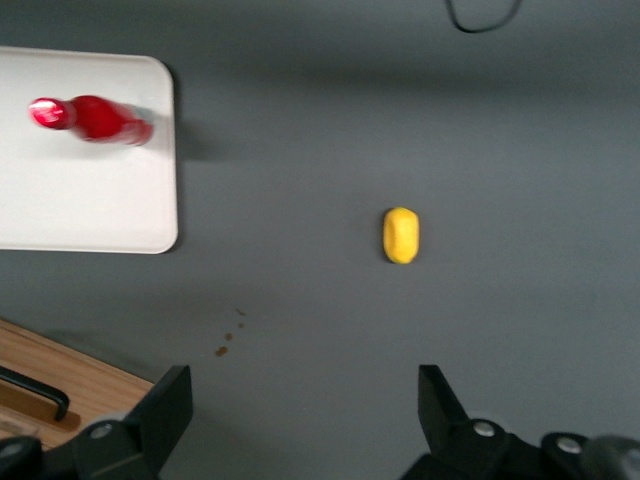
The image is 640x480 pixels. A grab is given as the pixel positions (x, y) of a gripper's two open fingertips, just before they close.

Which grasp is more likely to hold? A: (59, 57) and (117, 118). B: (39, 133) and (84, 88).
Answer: B

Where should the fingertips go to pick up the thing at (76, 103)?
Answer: [[62, 86], [63, 142]]

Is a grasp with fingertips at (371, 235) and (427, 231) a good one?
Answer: Yes

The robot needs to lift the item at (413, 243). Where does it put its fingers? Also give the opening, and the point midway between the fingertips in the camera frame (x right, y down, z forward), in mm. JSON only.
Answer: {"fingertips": [[378, 234], [420, 233]], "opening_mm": 62, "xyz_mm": [109, -9, 564]}

